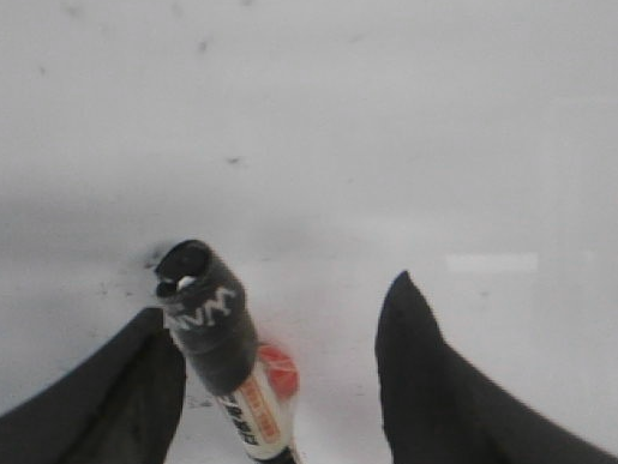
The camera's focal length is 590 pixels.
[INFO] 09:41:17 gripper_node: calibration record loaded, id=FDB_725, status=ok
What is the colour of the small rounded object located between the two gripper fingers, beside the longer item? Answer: The small rounded object is red.
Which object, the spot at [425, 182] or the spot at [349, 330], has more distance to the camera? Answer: the spot at [349, 330]
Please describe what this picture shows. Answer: A marker with a black cap and a small round red object lie on a pale, lightly marked surface between two dark gripper fingers.
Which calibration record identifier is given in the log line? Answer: The calibration record identifier is FDB_725.
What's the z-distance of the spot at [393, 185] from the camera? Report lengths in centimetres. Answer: ~16.2 cm
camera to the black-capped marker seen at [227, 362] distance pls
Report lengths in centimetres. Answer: ~14.3 cm
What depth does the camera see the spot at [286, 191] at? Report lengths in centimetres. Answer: ~16.1 cm
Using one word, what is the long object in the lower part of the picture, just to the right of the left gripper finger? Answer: Marker
